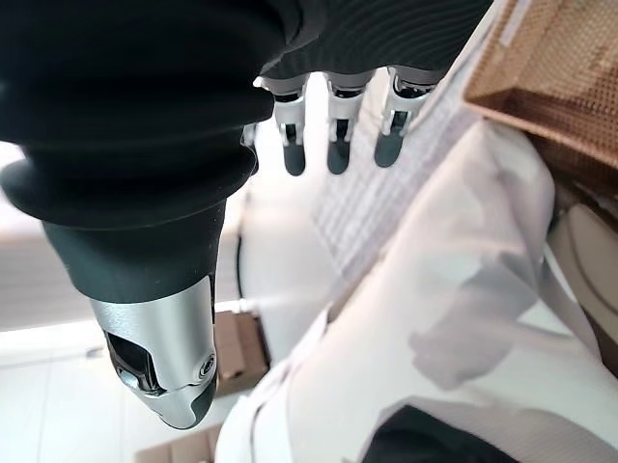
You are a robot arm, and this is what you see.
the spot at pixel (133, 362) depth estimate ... 8.3 centimeters
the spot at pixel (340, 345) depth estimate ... 55.0 centimeters
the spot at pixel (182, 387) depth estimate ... 9.6 centimeters
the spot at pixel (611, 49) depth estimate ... 44.0 centimeters
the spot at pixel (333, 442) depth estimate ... 52.5 centimeters
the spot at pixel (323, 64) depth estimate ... 10.0 centimeters
